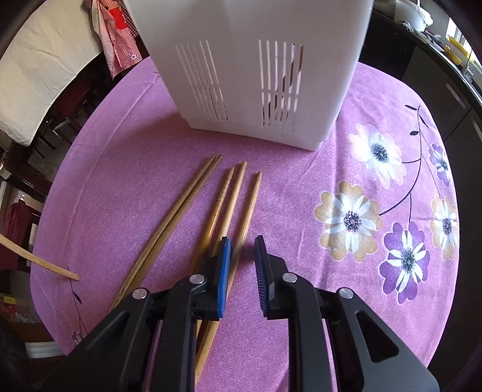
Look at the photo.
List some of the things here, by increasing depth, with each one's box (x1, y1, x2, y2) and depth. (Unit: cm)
1. wooden chopstick: [195, 172, 262, 384]; 10.5 cm
2. wooden chopstick: [191, 167, 234, 274]; 13.3 cm
3. wooden chopstick: [109, 155, 222, 311]; 13.5 cm
4. wooden chopstick: [211, 161, 247, 256]; 13.7 cm

